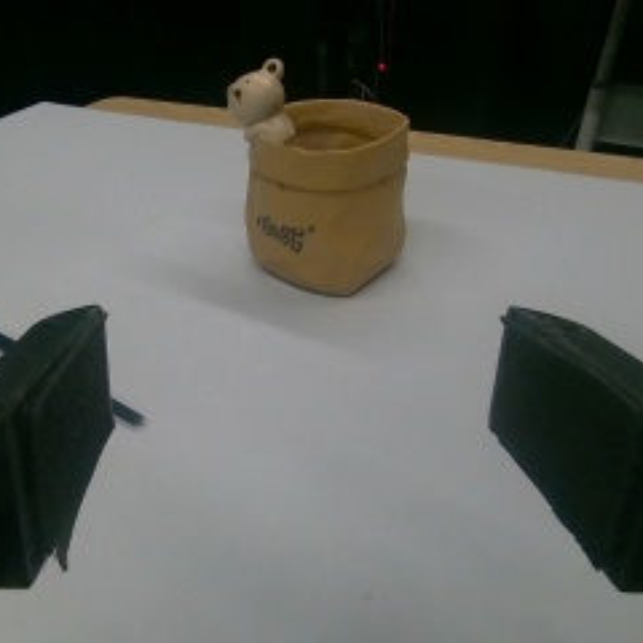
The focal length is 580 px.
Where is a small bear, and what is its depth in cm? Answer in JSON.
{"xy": [258, 87], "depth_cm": 26.6}
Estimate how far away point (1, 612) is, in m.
0.18
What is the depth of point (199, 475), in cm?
21.7
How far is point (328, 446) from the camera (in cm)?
22.1
